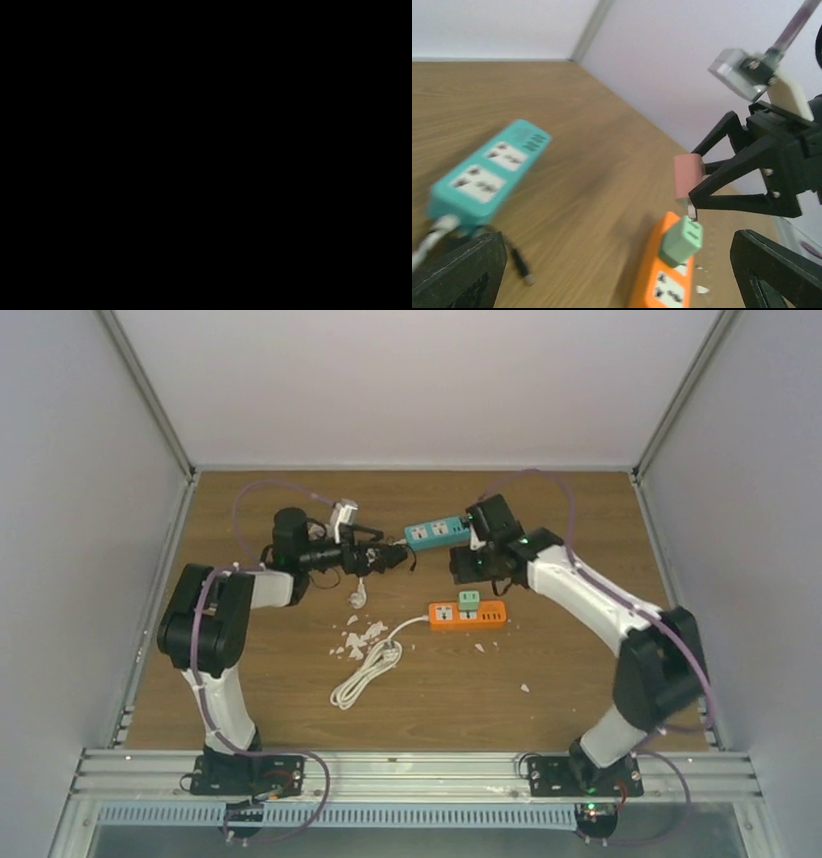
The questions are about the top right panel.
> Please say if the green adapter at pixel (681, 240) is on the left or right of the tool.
right
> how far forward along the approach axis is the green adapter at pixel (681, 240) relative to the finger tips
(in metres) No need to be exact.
0.13
